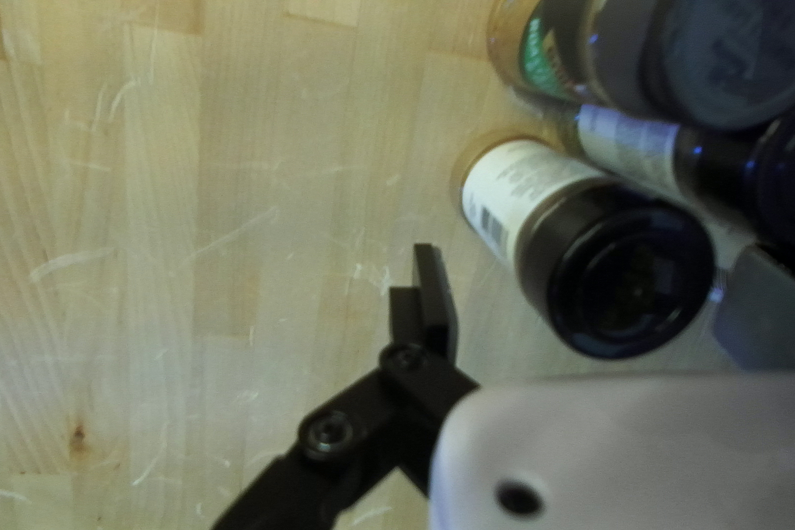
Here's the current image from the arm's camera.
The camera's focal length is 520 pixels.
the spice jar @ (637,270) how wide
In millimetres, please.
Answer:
44 mm
